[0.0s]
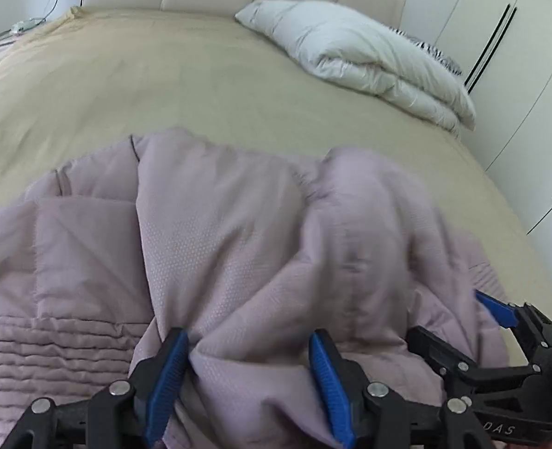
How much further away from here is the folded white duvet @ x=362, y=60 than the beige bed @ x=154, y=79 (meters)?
The folded white duvet @ x=362, y=60 is more remote from the camera than the beige bed @ x=154, y=79 by 0.288 m.
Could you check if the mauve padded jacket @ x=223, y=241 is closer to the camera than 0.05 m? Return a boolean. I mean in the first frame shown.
false
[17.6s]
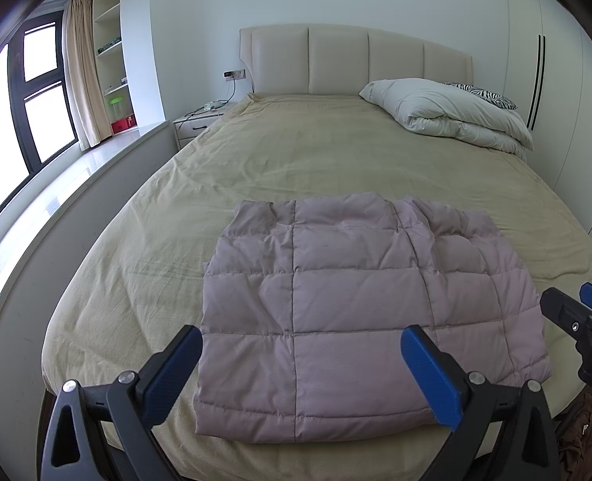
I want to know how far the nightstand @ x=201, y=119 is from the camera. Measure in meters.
Measured from the camera, the nightstand @ x=201, y=119 is 1.746 m away.
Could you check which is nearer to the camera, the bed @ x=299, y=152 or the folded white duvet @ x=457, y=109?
Of the folded white duvet @ x=457, y=109 and the bed @ x=299, y=152, the one nearer the lens is the bed.
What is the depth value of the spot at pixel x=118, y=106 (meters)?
The spot at pixel x=118, y=106 sits 1.943 m from the camera.
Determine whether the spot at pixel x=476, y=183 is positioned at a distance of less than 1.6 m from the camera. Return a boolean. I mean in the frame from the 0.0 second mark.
true
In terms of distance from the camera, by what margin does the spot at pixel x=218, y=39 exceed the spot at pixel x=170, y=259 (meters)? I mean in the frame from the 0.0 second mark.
The spot at pixel x=218, y=39 sits deeper in the scene than the spot at pixel x=170, y=259, by 0.701 m.
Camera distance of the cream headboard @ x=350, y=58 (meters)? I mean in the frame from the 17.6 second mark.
Looking through the camera, the cream headboard @ x=350, y=58 is about 1.498 m away.
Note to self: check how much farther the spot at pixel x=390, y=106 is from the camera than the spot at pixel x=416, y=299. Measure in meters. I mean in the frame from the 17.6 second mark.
Relative to the spot at pixel x=416, y=299, the spot at pixel x=390, y=106 is further back by 0.933 m.
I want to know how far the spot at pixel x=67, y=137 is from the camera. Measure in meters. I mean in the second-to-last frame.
From the lens, the spot at pixel x=67, y=137 is about 0.257 m away.
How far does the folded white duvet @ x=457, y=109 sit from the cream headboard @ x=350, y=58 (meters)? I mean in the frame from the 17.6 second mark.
The actual distance between the cream headboard @ x=350, y=58 and the folded white duvet @ x=457, y=109 is close to 1.093 m.
